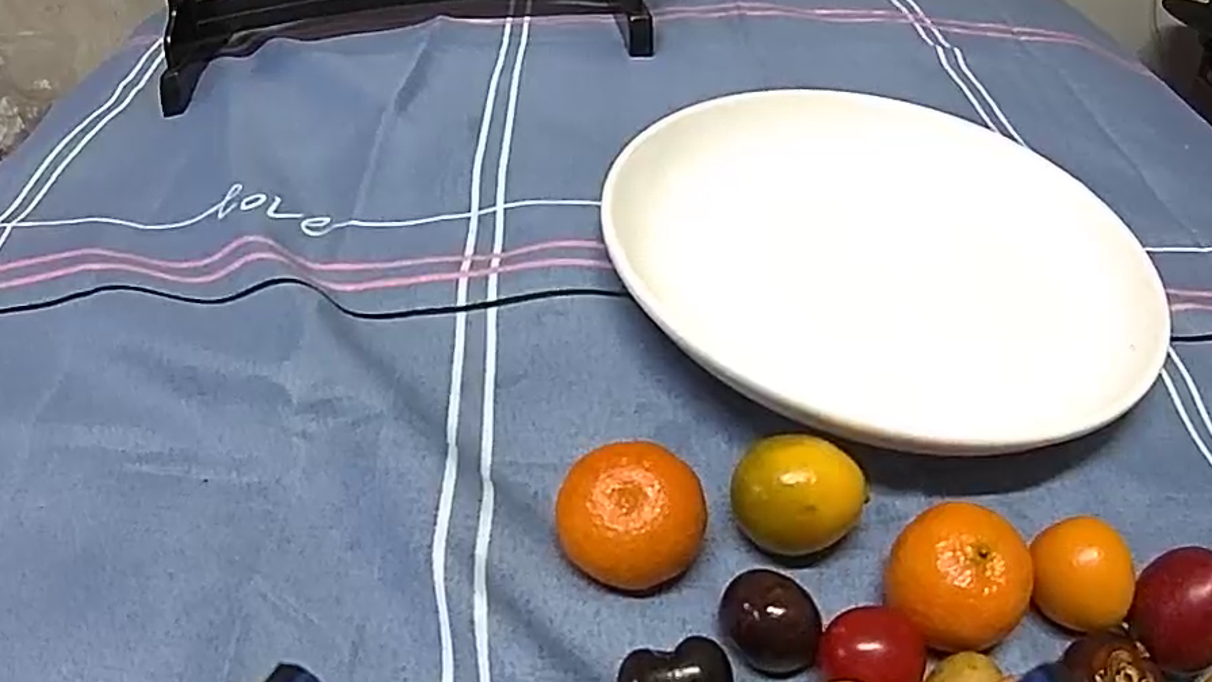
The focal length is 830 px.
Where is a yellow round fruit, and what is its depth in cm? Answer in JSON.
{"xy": [797, 491], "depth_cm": 24.7}
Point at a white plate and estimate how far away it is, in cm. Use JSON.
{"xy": [886, 271], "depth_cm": 36.4}
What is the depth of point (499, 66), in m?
0.505
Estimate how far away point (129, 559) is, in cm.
24.4
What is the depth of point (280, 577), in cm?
24.7
